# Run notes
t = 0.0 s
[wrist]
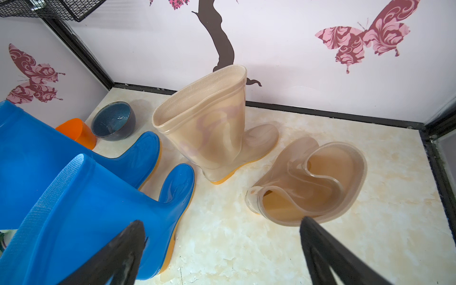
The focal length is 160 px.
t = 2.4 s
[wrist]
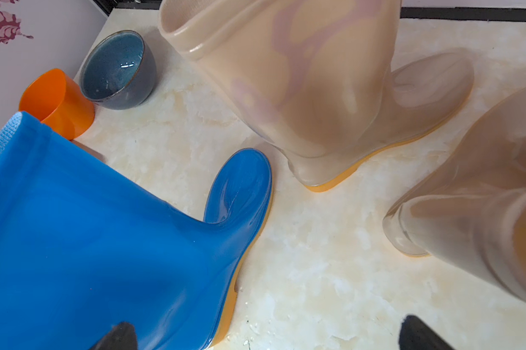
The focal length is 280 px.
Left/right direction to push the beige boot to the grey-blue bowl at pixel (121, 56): left.
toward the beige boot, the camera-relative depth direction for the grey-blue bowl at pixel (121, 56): closer
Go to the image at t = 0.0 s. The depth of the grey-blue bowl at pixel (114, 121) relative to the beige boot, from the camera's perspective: farther.
